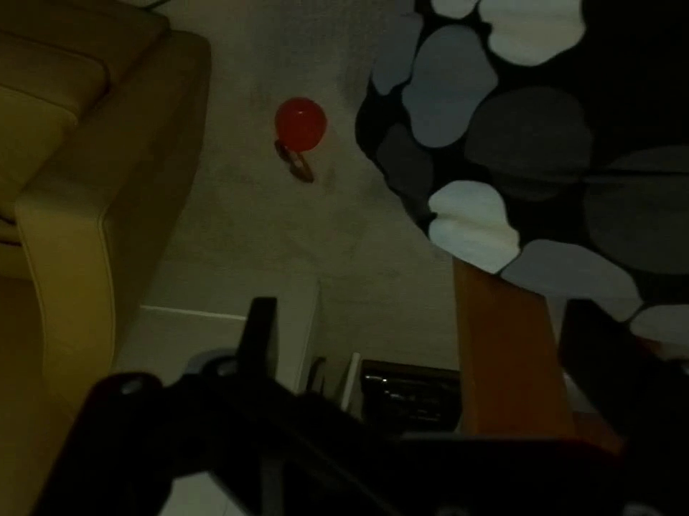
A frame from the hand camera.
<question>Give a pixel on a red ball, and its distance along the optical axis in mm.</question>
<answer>(299, 123), 1199 mm</answer>
